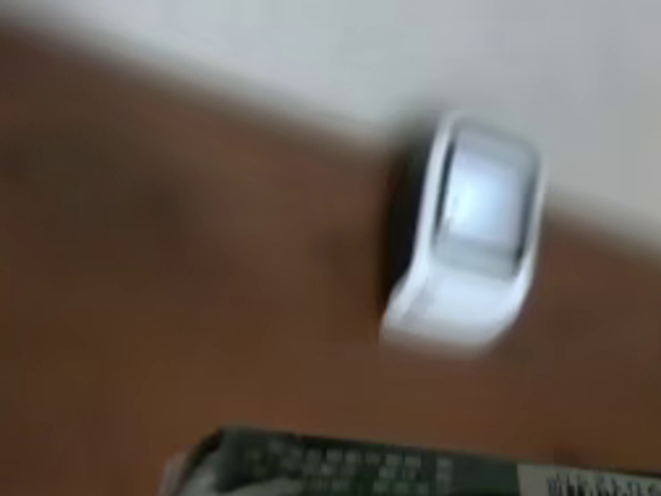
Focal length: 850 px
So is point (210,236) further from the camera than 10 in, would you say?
yes
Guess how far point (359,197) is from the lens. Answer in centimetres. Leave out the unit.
63.2
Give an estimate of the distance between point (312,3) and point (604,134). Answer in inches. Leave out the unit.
9.2
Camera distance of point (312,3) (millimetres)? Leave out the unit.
541
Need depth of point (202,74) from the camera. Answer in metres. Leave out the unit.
0.604
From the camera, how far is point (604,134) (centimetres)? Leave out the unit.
61.8
